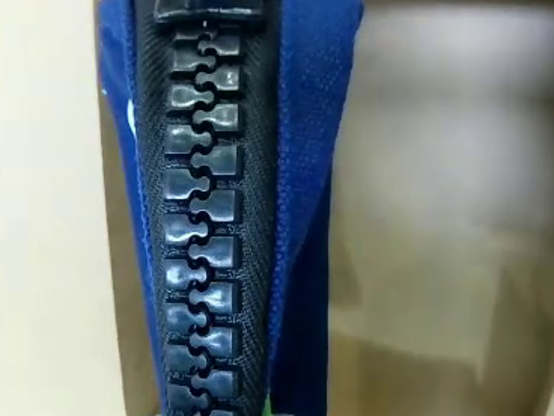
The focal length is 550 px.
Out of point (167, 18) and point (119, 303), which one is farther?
point (119, 303)

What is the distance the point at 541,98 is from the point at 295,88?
15.9 cm

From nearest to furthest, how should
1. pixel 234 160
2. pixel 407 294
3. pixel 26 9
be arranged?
pixel 234 160
pixel 26 9
pixel 407 294

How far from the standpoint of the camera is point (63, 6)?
209 mm

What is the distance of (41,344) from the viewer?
0.782 feet

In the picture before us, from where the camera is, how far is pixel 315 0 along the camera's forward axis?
0.106 metres

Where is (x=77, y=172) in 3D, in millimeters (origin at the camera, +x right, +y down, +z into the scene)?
(-84, -16, 221)

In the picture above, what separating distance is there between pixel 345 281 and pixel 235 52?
0.645 ft

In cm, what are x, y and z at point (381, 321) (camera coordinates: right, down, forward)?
(5.3, 5.6, 26.7)

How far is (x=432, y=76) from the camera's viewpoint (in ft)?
0.770

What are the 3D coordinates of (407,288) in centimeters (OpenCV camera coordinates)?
(6.4, 3.8, 25.9)

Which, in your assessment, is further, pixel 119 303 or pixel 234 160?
pixel 119 303

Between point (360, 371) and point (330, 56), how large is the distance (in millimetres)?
208

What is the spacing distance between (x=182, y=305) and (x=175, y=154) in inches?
1.00

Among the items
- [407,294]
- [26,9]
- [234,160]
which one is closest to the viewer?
[234,160]

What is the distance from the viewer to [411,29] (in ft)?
0.770

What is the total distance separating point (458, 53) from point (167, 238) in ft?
0.609

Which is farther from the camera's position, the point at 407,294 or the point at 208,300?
the point at 407,294

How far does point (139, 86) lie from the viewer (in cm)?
9.4

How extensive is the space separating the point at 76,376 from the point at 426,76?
8.39 inches

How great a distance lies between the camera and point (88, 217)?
0.225m

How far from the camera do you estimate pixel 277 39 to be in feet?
0.316

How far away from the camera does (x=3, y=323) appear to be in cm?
24.1
